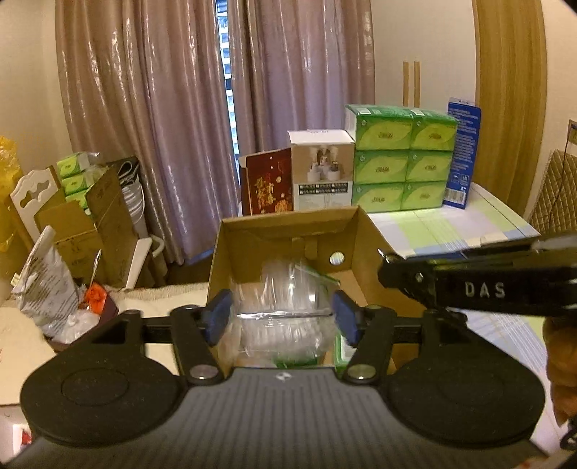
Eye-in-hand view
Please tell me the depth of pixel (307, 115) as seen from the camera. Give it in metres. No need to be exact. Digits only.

1.37

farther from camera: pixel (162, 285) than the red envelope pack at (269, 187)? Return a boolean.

True

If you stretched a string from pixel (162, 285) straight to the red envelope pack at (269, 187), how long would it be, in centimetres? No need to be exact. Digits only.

113

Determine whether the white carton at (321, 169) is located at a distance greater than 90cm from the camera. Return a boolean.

False

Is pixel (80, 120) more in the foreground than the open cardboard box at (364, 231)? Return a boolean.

False

